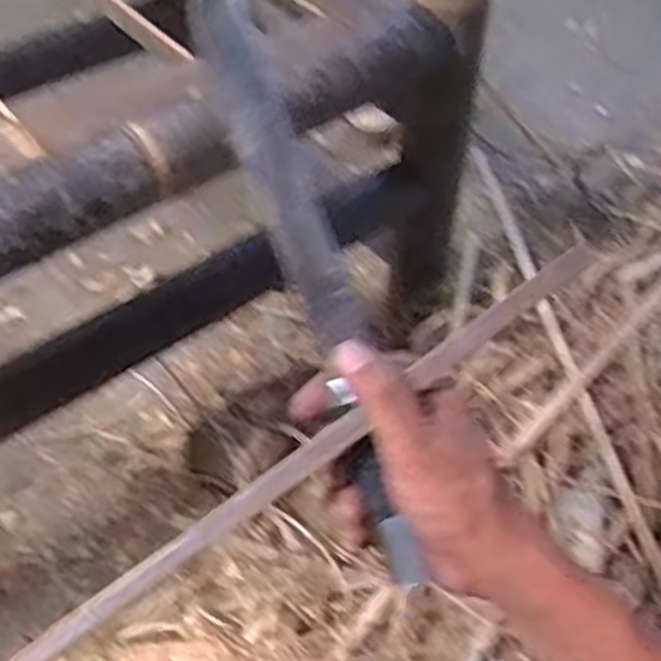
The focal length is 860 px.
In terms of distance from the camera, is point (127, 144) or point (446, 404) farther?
point (127, 144)

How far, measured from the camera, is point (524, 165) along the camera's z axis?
122.7cm

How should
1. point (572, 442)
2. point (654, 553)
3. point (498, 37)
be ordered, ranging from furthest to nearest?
point (498, 37) → point (572, 442) → point (654, 553)

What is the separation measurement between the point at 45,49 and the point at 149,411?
0.444 meters

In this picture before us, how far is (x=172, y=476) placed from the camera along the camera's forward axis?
2.992 ft

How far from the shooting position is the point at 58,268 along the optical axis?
1.089 m

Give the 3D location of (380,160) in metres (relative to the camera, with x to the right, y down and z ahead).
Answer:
(0.075, -0.257, 1.279)

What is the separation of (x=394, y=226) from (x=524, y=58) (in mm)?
551

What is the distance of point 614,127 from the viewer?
1357mm

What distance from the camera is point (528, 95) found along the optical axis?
1332mm

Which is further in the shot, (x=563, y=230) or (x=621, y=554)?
(x=563, y=230)

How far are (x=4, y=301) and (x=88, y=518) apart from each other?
0.324 m

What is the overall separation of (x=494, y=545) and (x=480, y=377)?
1.767ft

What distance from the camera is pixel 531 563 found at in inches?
15.50

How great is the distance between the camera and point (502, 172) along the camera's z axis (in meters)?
1.233

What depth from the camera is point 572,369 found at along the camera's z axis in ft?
2.990

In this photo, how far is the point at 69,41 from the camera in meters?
0.976

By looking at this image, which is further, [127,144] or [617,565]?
[617,565]

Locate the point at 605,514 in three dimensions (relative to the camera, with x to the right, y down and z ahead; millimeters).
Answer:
(259, 174, 821)

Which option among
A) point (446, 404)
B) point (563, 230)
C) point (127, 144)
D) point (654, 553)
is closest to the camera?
point (446, 404)

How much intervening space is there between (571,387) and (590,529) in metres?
0.150

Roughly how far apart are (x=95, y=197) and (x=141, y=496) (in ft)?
1.319

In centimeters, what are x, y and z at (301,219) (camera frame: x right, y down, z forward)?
(-1.5, -5.7, 43.7)
